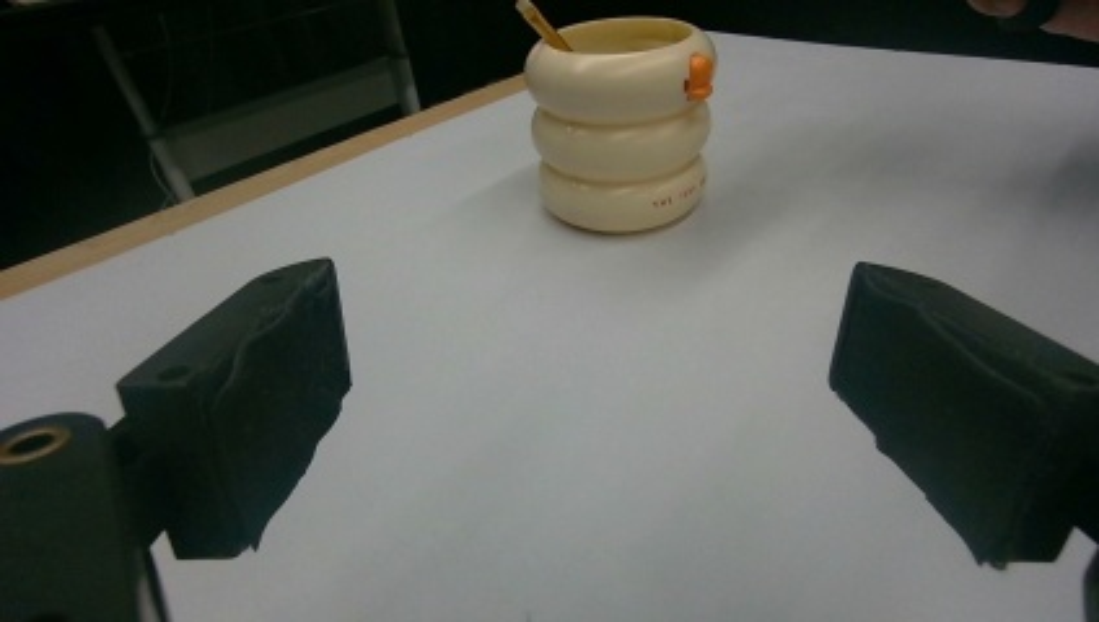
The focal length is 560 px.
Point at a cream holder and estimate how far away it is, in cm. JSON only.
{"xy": [620, 92], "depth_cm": 27.5}
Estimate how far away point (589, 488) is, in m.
0.20
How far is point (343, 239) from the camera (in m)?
0.36
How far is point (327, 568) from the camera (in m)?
0.18
